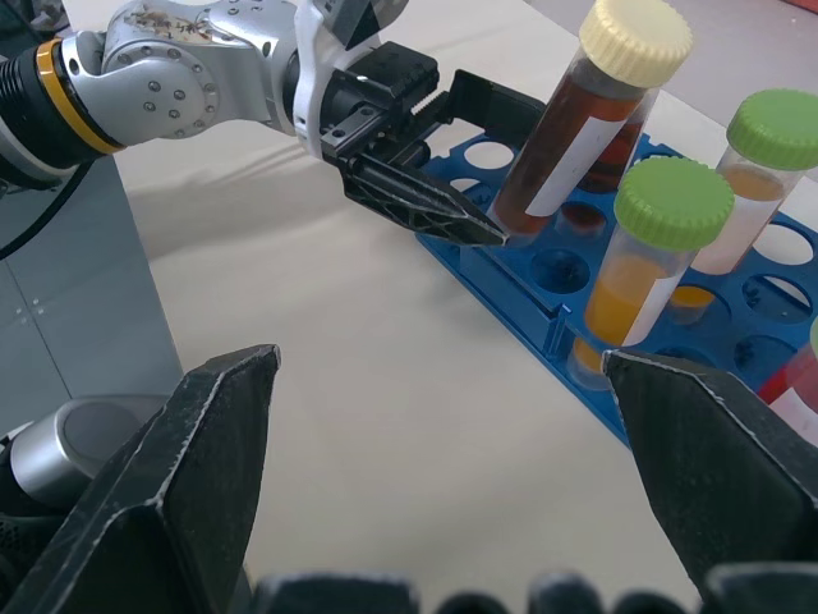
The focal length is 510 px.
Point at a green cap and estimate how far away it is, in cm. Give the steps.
Location: (674, 204)
Edges: (620, 186), (724, 220)
Span in pixels = sqrt((724 - 620)^2 + (220 - 186)^2) = 109 px
Actual span: about 3.2 cm
Depth = focal length * actual span / span in pixels = 510 * 3.2 / 109 = 15.0 cm
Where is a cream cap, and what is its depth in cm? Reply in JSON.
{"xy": [637, 41], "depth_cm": 18.1}
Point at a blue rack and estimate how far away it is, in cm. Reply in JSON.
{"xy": [534, 287], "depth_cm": 23.3}
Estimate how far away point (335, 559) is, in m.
0.213
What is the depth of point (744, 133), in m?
0.180
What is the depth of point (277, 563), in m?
0.213
